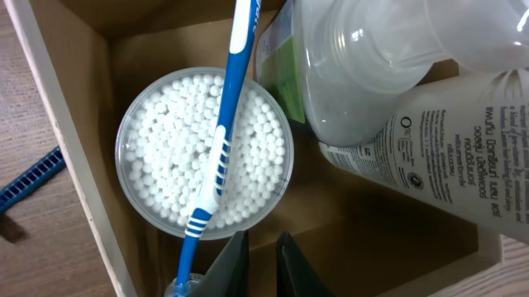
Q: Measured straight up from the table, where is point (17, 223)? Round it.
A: 0 centimeters
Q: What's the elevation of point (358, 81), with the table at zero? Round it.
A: 12 centimeters
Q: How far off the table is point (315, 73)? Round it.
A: 11 centimeters
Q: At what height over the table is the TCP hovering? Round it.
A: 12 centimeters
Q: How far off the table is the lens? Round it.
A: 21 centimeters
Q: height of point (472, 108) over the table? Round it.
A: 14 centimeters
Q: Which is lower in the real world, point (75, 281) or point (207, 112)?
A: Point (75, 281)
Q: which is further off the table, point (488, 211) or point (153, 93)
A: Point (488, 211)
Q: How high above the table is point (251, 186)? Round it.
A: 9 centimeters
